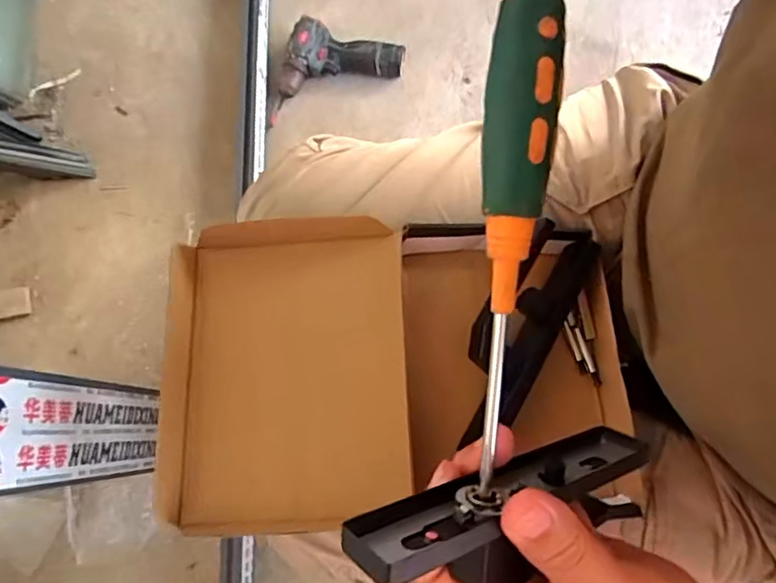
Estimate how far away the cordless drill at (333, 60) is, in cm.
101.1
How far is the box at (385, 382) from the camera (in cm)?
39.3
